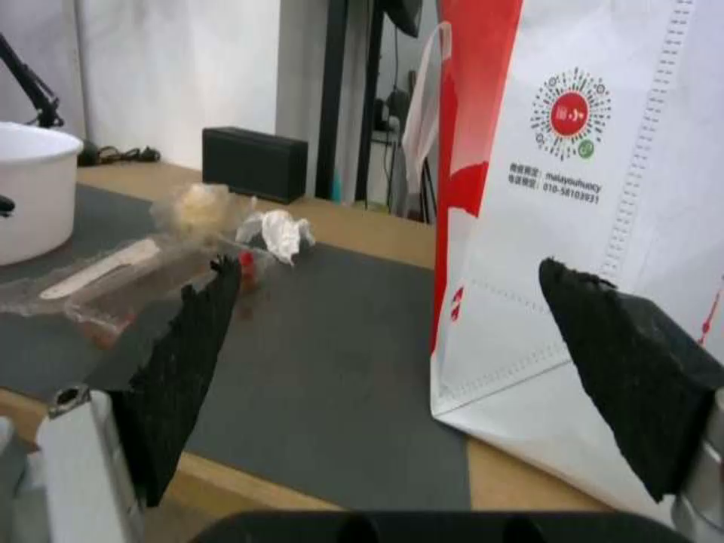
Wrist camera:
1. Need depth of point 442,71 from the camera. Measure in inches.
13.8 inches.
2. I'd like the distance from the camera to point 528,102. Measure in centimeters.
25.3 centimeters.
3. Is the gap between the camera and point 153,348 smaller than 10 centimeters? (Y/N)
Y.
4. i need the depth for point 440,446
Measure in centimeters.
28.5 centimeters.
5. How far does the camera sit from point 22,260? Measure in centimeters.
40.6 centimeters.
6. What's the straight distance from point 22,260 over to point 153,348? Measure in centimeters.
47.2 centimeters.
